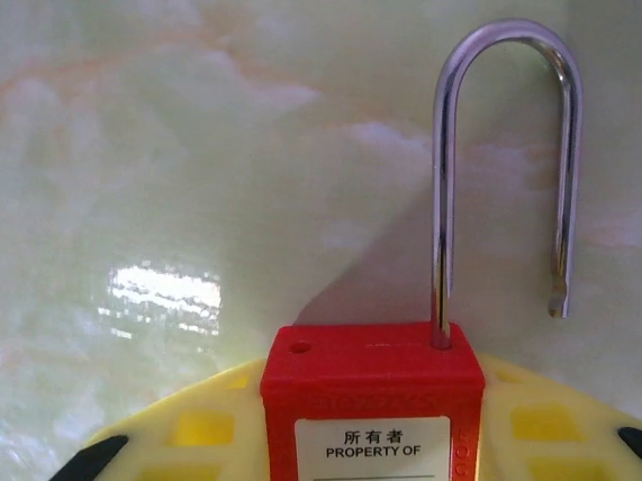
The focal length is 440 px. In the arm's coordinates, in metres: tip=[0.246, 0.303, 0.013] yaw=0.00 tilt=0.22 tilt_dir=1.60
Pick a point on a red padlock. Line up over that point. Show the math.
Red padlock: at (368, 402)
Where the gripper would land: (371, 383)
Error right in the picture ≈ 0.000 m
Error up in the picture ≈ 0.010 m, after correcting for the viewing angle (in raw pixels, the point is below the landing spot)
Picture right, in the arm's axes = (cos(yaw), sin(yaw)) = (cos(0.00), sin(0.00)) = (1.000, 0.000)
Picture up, in the arm's axes = (-sin(yaw), cos(yaw)) = (0.000, 1.000)
Move = error right × picture right + error up × picture up = 0.000 × (1.000, 0.000) + 0.010 × (0.000, 1.000) = (0.000, 0.010) m
New position = tip + move = (0.246, 0.303) + (0.000, 0.010) = (0.246, 0.313) m
Length of the move = √(0.000² + 0.010²) = 0.010 m
Lined up to begin with (within 0.02 m)? 0.010 < 0.02, so yes
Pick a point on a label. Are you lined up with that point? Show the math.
Label: at (326, 450)
Where the gripper would land: (371, 383)
Error right in the picture ≈ -0.006 m
Error up in the picture ≈ 0.008 m, after correcting for the viewing angle (in raw pixels, the point is below the landing spot)
Picture right, in the arm's axes = (cos(yaw), sin(yaw)) = (cos(0.00), sin(0.00)) = (1.000, 0.000)
Picture up, in the arm's axes = (-sin(yaw), cos(yaw)) = (0.000, 1.000)
Move = error right × picture right + error up × picture up = -0.006 × (1.000, 0.000) + 0.008 × (0.000, 1.000) = (-0.006, 0.008) m
New position = tip + move = (0.246, 0.303) + (-0.006, 0.008) = (0.240, 0.311) m
Length of the move = √((-0.006)² + 0.008²) = 0.010 m
Lined up (within 0.02 m)? 0.010 < 0.02, so yes
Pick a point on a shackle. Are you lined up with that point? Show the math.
Shackle: at (513, 30)
Where the gripper would land: (371, 383)
Error right in the picture ≈ 0.027 m
Error up in the picture ≈ 0.070 m
Picture right, in the arm's axes = (cos(yaw), sin(yaw)) = (cos(0.00), sin(0.00)) = (1.000, 0.000)
Picture up, in the arm's axes = (-sin(yaw), cos(yaw)) = (0.000, 1.000)
Move = error right × picture right + error up × picture up = 0.027 × (1.000, 0.000) + 0.070 × (0.000, 1.000) = (0.027, 0.070) m
New position = tip + move = (0.246, 0.303) + (0.027, 0.070) = (0.273, 0.373) m
Length of the move = √(0.027² + 0.070²) = 0.075 m
Lined up (within 0.02 m)? 0.075 ≥ 0.02, so no
